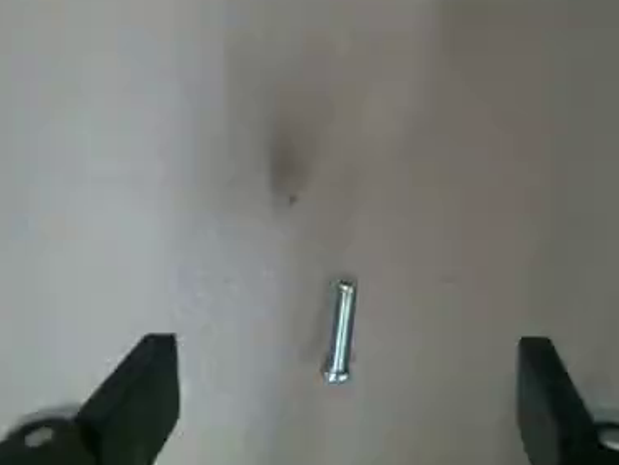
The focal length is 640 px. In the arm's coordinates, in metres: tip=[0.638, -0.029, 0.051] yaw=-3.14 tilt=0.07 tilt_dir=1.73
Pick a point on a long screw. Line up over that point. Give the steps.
Long screw: pixel (336, 330)
Where the gripper would land: (360, 266)
Error right in the picture ≈ -0.008 m
Error up in the picture ≈ -0.023 m
Picture right, in the arm's axes = (cos(yaw), sin(yaw)) = (cos(-3.14), sin(-3.14)) = (-1.000, -0.002)
Picture up, in the arm's axes = (-sin(yaw), cos(yaw)) = (0.002, -1.000)
Move = error right × picture right + error up × picture up = -0.008 × (-1.000, -0.002) + (-0.023) × (0.002, -1.000) = (0.008, 0.023) m
Target = tip + move = (0.638, -0.029) + (0.008, 0.023) = (0.646, -0.006) m
Length of the move = √(0.008² + 0.023²) = 0.024 m
Lined up to begin with (within 0.02 m)? 0.024 ≥ 0.02, so no
